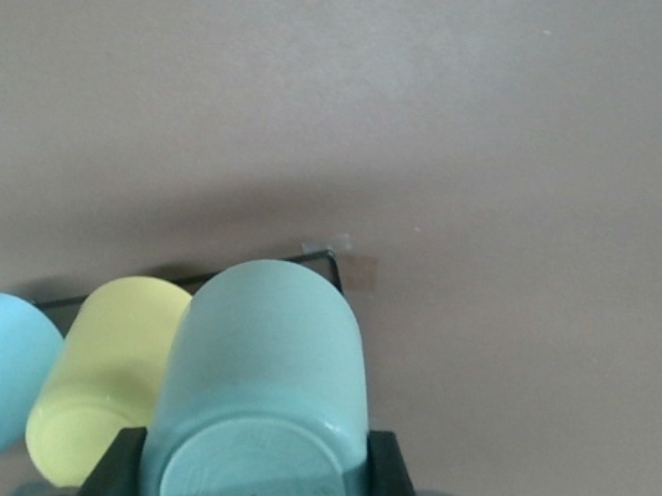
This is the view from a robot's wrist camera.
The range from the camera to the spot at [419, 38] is 33.7 centimetres.
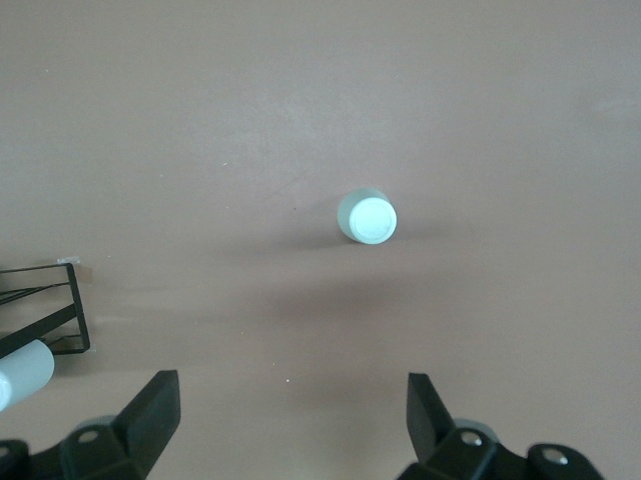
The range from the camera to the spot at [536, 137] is 52.9 centimetres.
